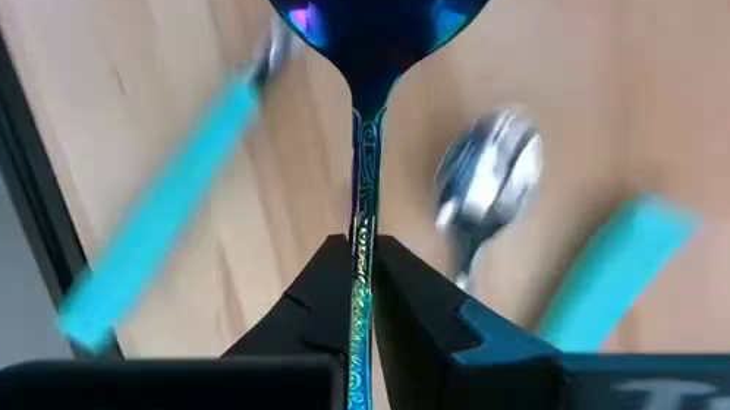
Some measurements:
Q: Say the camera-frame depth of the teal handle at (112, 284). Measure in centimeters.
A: Looks like 15.6 cm.
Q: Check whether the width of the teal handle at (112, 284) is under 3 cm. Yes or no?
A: Yes
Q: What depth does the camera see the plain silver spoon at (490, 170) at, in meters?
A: 0.138 m from the camera.
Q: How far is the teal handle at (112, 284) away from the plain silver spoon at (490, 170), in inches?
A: Around 4.9 in, point to point.
